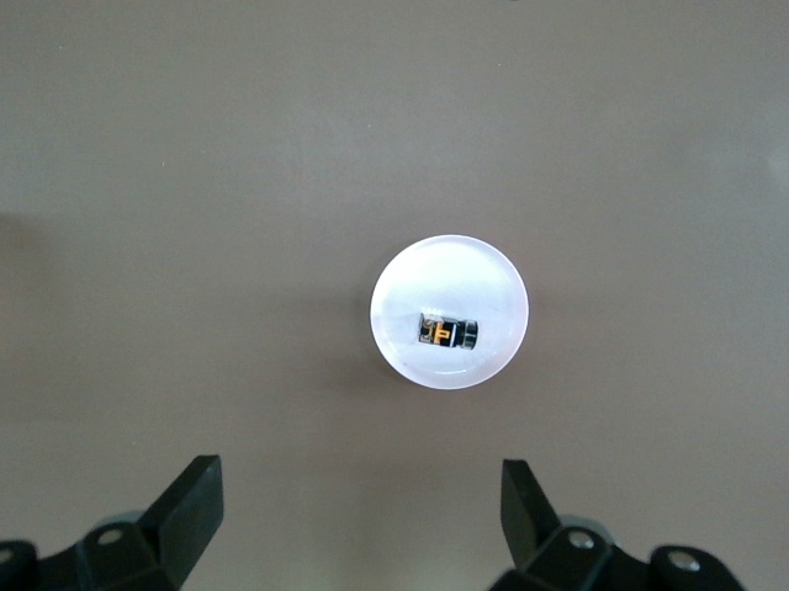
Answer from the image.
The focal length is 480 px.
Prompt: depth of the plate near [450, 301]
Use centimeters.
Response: Looks like 57.7 centimeters.

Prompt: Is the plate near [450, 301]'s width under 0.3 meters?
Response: Yes.

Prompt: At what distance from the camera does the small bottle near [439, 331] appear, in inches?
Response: 21.6 inches or so.

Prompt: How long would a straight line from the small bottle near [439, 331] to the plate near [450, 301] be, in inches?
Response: Looks like 1.9 inches.

